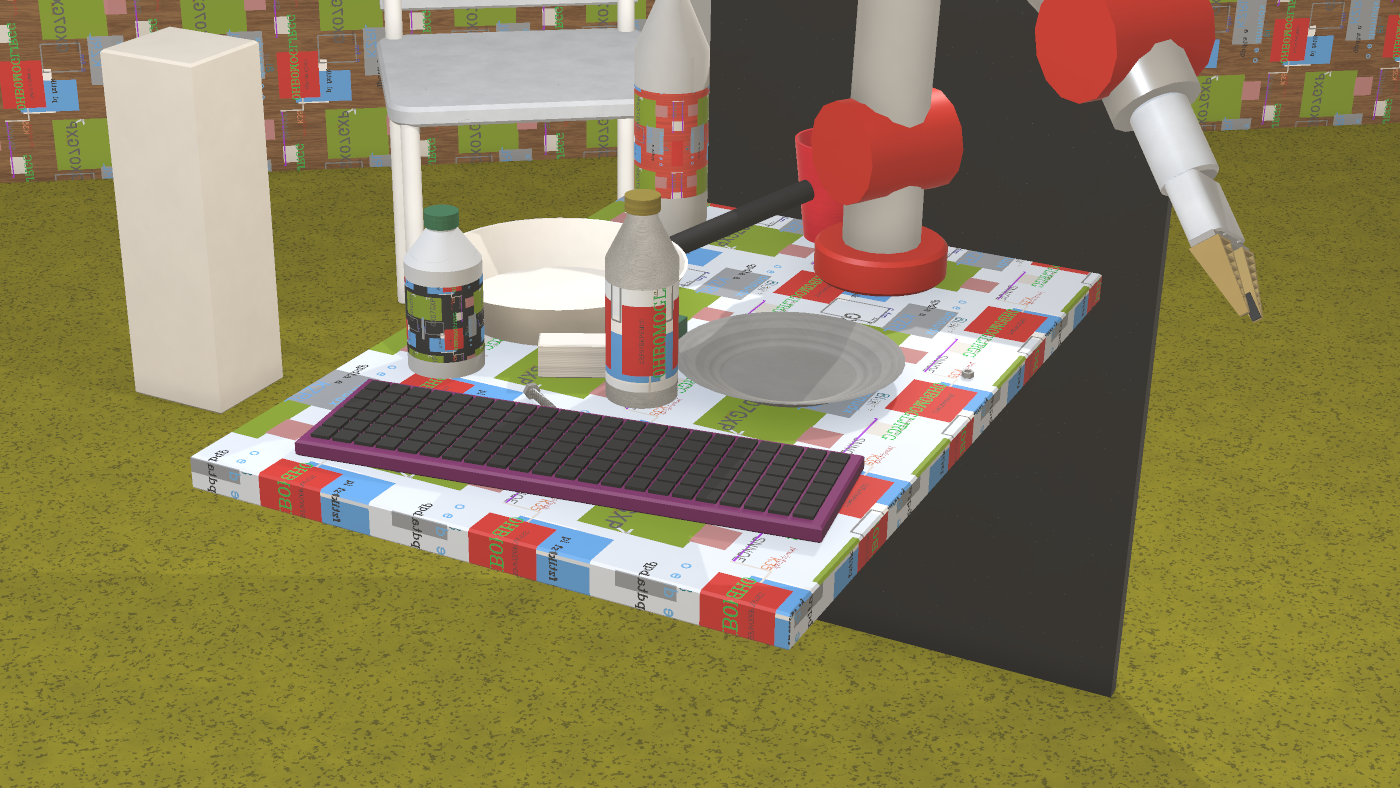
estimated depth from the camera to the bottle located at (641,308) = 5.6 ft
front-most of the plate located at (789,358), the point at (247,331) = The plate located at (789,358)
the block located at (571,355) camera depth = 5.9 ft
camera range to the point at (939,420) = 5.7 ft
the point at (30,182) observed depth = 13.5 ft
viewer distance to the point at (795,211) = 8.0 ft
